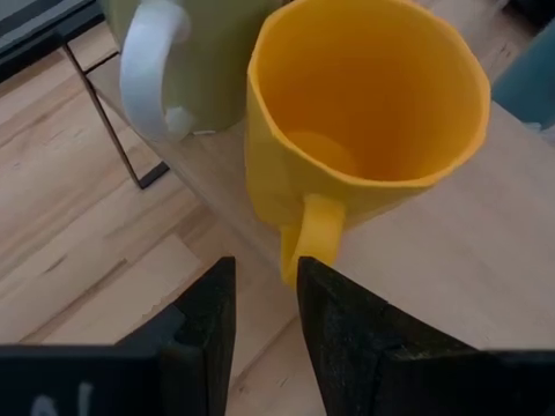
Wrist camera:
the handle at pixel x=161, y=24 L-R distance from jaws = left 37 mm
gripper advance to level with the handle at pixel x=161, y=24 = 48 mm
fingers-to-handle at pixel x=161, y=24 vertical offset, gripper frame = up 72 mm
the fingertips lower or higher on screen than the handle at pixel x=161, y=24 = lower
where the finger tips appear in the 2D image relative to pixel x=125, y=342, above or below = above
